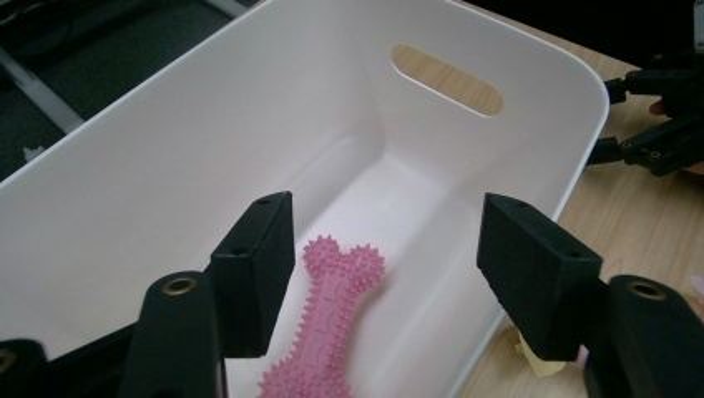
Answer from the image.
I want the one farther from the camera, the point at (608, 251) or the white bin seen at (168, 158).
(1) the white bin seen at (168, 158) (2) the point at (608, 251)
(2)
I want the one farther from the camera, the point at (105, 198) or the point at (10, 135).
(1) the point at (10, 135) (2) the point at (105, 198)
(1)
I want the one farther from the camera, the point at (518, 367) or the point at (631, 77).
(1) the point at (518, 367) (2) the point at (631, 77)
(2)
